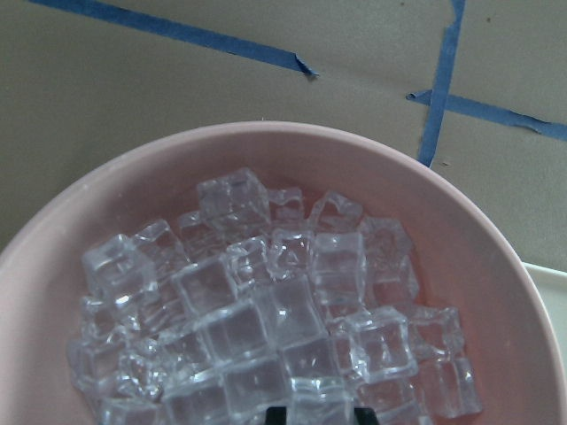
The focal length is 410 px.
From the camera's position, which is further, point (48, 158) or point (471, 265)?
point (48, 158)

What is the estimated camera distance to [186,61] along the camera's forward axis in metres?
0.237

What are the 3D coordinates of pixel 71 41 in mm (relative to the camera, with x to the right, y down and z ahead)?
(-121, -96, 231)

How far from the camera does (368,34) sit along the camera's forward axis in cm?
24.7

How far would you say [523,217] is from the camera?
0.819 ft

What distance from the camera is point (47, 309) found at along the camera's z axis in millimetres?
154

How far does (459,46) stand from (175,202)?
19.9cm

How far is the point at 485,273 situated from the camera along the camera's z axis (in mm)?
159

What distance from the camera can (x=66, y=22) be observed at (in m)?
0.232

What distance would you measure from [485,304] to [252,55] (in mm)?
179

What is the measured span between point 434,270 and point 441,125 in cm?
10.5

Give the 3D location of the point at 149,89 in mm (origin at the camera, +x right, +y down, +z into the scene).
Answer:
(-77, -69, 234)

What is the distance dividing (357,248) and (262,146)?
0.063m

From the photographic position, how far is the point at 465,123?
0.818 feet

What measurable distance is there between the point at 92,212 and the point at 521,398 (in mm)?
174

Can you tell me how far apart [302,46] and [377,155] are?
0.402ft

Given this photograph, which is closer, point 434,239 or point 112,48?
point 434,239

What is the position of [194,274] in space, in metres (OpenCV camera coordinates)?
(-0.037, 0.027, 0.170)

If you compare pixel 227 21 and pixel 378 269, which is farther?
pixel 227 21

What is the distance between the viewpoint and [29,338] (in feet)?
0.489

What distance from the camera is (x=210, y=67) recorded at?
238 millimetres
